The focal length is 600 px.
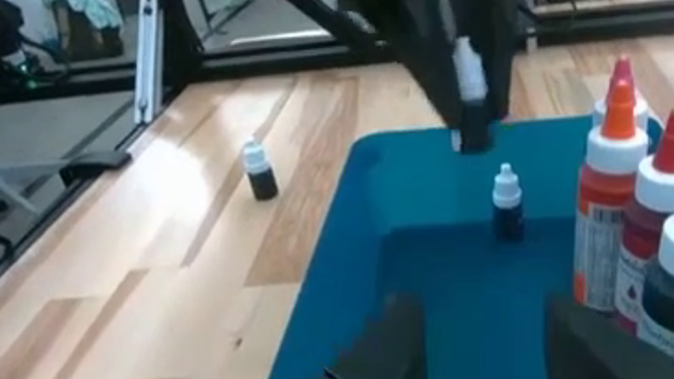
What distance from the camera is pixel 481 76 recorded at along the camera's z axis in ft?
0.84

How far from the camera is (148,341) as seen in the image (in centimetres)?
36.0

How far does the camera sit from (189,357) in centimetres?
34.2

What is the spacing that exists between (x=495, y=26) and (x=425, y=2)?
0.107 ft

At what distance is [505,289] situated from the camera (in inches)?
13.17

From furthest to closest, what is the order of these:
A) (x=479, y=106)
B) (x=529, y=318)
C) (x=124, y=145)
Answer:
(x=124, y=145), (x=529, y=318), (x=479, y=106)

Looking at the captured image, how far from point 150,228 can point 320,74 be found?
32.7 cm

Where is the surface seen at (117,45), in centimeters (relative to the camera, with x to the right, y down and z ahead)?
(-131.7, -87.6, 392.7)

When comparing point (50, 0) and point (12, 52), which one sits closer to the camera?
point (12, 52)

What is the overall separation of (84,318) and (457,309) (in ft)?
0.76

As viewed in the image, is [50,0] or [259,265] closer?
[259,265]

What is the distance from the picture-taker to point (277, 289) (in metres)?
0.38

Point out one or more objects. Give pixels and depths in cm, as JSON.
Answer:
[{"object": "bottle", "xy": [469, 73], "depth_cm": 25.6}]

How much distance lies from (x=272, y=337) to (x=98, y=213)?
24.0 centimetres

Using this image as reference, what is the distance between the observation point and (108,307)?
0.40 metres

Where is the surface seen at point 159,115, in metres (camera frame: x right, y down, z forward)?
(-0.191, -0.081, 0.698)

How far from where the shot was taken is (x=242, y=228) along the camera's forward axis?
1.482ft

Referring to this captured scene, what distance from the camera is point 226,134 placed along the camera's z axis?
0.62 meters
